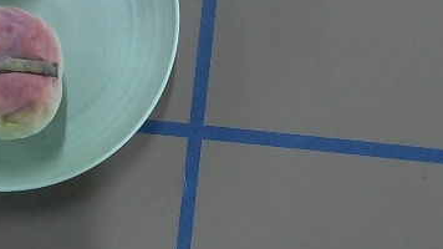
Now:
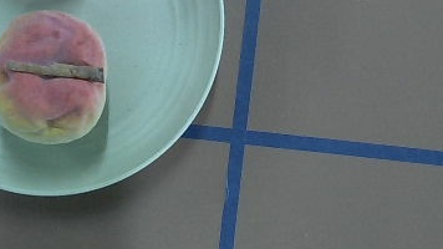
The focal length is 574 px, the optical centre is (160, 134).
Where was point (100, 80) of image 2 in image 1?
[54, 74]
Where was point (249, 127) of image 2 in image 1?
[206, 122]
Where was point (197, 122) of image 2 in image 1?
[154, 117]
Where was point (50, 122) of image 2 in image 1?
[4, 117]
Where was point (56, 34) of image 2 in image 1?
[10, 29]
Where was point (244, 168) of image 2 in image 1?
[202, 163]
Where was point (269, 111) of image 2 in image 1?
[226, 106]
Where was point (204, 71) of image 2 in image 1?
[161, 67]
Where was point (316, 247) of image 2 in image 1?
[273, 239]
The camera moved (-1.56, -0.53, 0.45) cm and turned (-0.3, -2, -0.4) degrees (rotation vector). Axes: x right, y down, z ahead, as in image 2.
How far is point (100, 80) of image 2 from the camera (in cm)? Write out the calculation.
Same point in image 1: (54, 74)
Lens distortion: small
With the camera's turn undone = (54, 74) rotated by (0.3, 2, 0.4) degrees = (75, 71)
Shift in x = 75 − 100 = -25 px
Pixels from centre = 75 − 160 = -85 px
Depth = (focal length × move right − pixels from centre × move ahead) ÷ shift = (574 × (-1.56) − (-85) × 0.45) ÷ (-25) = (-895.44 − (-38.25)) ÷ (-25) = -857.19 ÷ (-25) = 34.3 cm
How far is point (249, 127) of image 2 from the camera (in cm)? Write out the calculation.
Same point in image 1: (206, 122)
Lens distortion: small
With the camera's turn undone = (206, 122) rotated by (0.3, 2, 0.4) degrees = (226, 119)
Shift in x = 226 − 249 = -23 px
Pixels from centre = 226 − 160 = 66 px
Depth = (focal length × move right − pixels from centre × move ahead) ÷ shift = (574 × (-1.56) − 66 × 0.45) ÷ (-23) = (-895.44 − 29.7) ÷ (-23) = -925.14 ÷ (-23) = 40.2 cm
